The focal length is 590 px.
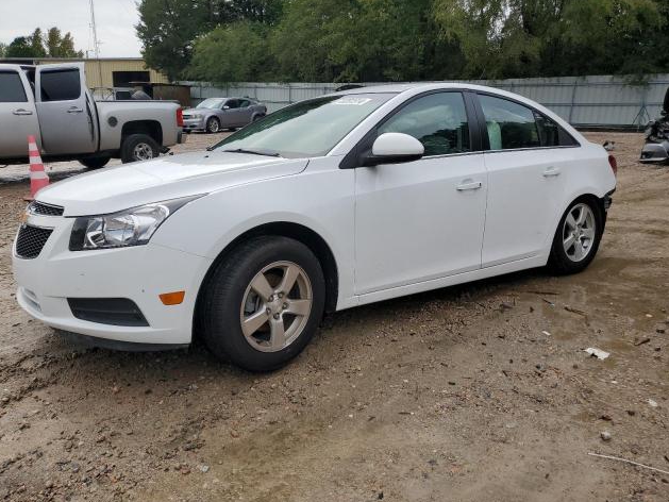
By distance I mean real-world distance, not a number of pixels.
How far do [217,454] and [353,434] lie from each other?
2.08ft

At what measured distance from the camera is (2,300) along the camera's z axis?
4.49 metres

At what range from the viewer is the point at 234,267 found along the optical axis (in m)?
3.03

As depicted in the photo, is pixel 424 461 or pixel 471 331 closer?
pixel 424 461

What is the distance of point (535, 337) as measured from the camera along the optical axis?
12.6ft

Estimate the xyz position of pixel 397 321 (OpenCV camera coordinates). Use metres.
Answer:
(0.44, 0.49, 4.09)

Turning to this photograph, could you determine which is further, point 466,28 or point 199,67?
point 199,67

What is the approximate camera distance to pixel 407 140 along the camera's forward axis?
345cm

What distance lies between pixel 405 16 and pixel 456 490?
3407cm

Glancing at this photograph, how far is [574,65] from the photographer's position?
27312mm

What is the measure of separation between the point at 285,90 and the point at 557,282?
1334 inches

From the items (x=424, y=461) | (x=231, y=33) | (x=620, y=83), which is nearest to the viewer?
(x=424, y=461)

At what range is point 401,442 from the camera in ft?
8.84

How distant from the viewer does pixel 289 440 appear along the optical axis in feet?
8.95

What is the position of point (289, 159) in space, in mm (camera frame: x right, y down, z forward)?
(-269, -554, 3532)

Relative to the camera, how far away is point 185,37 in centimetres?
5399

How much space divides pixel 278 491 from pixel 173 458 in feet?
1.71

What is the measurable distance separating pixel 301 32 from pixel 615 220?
3260 cm

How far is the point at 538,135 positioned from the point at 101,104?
338 inches

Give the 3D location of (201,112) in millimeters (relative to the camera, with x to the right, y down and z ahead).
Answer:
(-5433, -5670, 23954)

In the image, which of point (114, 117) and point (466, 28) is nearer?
point (114, 117)

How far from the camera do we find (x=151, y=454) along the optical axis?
2.61 m

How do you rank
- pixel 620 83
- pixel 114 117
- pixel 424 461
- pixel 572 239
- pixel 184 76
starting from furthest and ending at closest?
pixel 184 76 → pixel 620 83 → pixel 114 117 → pixel 572 239 → pixel 424 461
